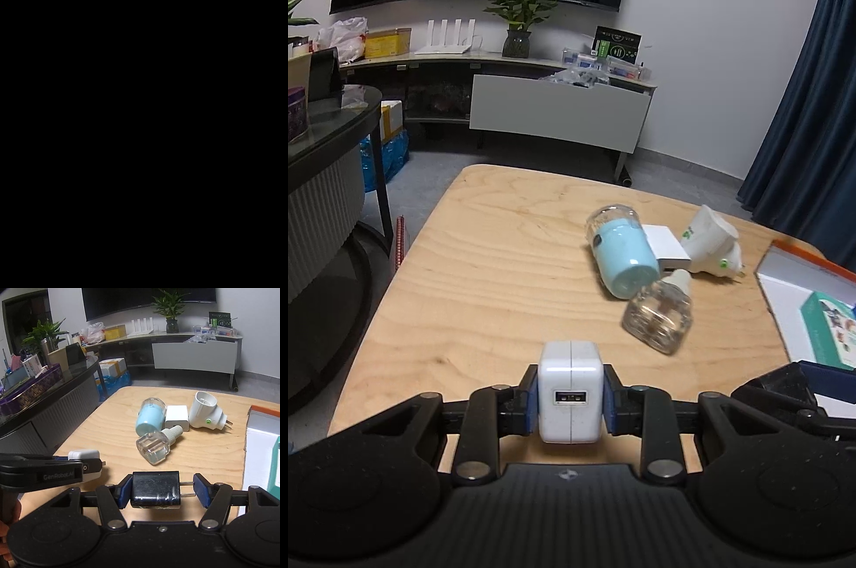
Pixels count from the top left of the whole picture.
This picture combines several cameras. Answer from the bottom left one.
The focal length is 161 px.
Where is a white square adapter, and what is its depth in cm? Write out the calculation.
Pixel: (176, 418)
Endpoints: (165, 418), (188, 418)
Apparent size = 188 - 165 = 23 px
Actual size ~ 3.9 cm
Distance = focal length * actual size / apparent size = 161 * 3.9 / 23 = 27.3 cm
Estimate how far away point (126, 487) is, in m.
0.113
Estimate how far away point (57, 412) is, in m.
0.477
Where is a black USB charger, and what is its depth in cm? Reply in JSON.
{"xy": [155, 489], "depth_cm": 12.3}
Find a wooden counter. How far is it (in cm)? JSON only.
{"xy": [119, 426], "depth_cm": 31.5}
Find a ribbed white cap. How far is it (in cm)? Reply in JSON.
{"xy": [173, 434], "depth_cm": 24.9}
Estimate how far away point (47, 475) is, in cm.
9.6
